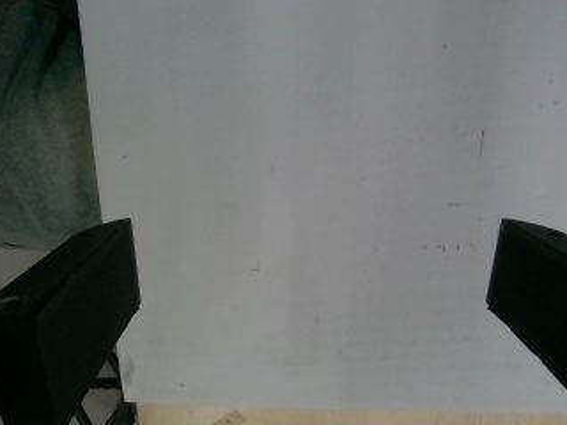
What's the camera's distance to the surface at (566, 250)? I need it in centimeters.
It's roughly 7.6 centimeters from the lens.

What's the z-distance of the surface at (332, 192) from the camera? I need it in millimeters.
237 millimeters from the camera.

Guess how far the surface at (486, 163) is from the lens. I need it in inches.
Maybe 9.0 inches.

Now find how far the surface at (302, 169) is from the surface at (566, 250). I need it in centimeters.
Roughly 16.8 centimeters in a straight line.

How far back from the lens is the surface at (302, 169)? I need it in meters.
The surface at (302, 169) sits about 0.235 meters away.

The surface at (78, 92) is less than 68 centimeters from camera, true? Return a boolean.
True

